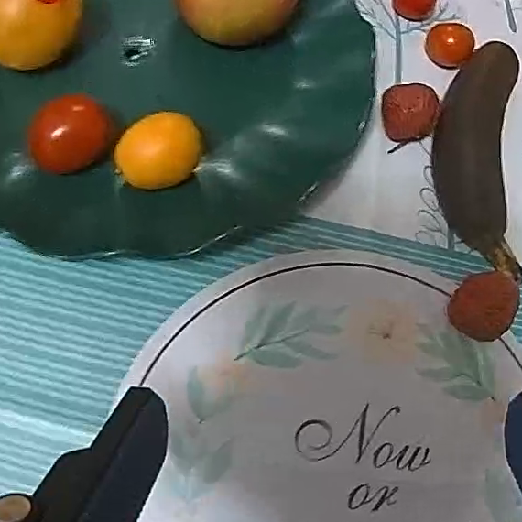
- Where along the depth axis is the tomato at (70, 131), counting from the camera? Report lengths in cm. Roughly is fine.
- 21 cm
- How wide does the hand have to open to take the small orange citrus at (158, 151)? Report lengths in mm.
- 38 mm
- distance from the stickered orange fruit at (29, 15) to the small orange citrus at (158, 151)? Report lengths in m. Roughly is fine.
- 0.09 m
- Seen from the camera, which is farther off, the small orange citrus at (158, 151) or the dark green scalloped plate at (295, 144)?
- the dark green scalloped plate
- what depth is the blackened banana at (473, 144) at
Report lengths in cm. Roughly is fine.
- 26 cm
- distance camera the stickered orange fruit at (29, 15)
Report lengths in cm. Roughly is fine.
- 21 cm
